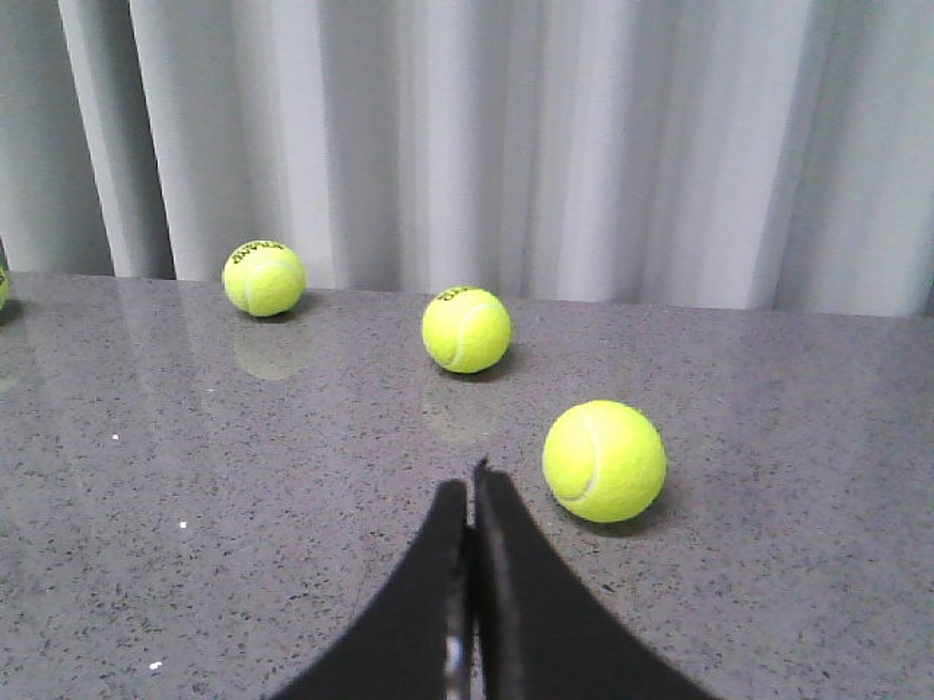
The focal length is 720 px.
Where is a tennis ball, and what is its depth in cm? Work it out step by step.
Position in the image: (606, 461)
Endpoints: (542, 461), (667, 461)
Size in the image = 667 - 542 = 125 px
True size ≈ 6.7 cm
Depth = focal length · true size / size in the image = 720 · 6.7 / 125 = 38.6 cm
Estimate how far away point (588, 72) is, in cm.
61.0
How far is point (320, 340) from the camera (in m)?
0.601
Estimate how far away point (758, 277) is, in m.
0.666
